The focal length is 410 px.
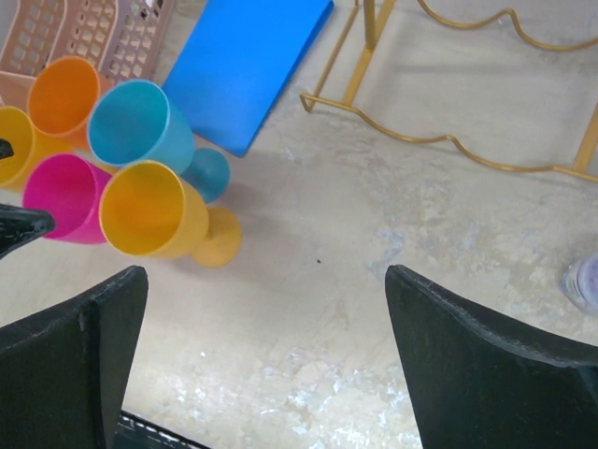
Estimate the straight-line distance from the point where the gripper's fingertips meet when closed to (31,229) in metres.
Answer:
0.161

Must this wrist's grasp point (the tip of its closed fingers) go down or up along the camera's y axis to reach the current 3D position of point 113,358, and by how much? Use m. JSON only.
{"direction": "down", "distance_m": 0.021}

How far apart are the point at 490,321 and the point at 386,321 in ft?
1.192

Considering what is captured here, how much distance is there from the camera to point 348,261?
0.463 m

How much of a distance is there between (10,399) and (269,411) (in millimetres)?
421

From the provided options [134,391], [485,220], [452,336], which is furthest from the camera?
[134,391]

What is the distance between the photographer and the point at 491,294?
0.431 meters

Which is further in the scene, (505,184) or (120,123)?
(505,184)

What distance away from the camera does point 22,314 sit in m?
0.530

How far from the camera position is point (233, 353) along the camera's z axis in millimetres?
467

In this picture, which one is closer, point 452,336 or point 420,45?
point 452,336

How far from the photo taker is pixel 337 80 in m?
0.505

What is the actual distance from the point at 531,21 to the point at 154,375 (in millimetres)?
601

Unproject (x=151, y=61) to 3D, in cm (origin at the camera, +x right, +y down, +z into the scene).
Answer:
(-20.6, -22.8, 55.6)

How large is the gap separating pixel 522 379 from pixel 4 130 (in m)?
0.497

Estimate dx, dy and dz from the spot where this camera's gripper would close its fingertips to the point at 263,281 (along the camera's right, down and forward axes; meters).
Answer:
(-0.031, 0.049, 0.327)

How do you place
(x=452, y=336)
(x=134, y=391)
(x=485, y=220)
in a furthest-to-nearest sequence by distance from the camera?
(x=134, y=391), (x=485, y=220), (x=452, y=336)

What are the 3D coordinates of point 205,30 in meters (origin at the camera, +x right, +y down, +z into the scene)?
(-0.127, -0.262, 0.542)

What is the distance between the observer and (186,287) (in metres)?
0.493

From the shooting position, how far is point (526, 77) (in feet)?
1.525

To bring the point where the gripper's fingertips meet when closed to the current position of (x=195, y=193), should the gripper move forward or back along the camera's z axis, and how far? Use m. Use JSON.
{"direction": "forward", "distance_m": 0.211}

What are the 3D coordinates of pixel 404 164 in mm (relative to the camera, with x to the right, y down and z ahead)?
(118, -68, 472)

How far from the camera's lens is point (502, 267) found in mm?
433

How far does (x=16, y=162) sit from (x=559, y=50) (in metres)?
0.608

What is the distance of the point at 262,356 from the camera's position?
46.0 centimetres

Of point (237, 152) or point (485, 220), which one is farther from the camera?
point (237, 152)

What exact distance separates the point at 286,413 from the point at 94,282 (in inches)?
11.72
